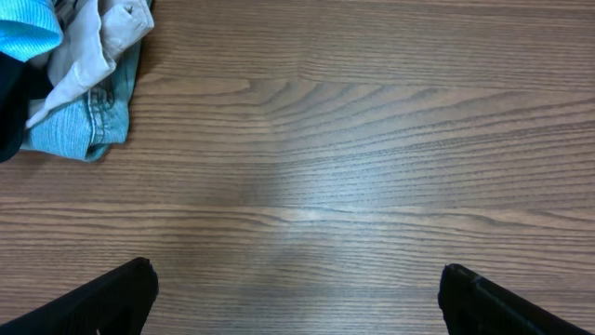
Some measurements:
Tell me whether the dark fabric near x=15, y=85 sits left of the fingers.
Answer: Yes
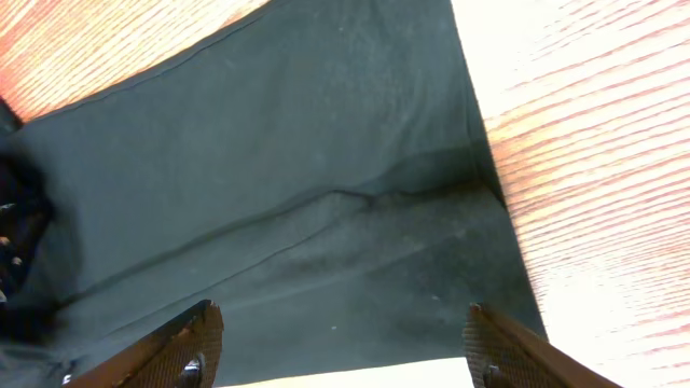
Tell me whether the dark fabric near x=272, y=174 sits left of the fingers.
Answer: Yes
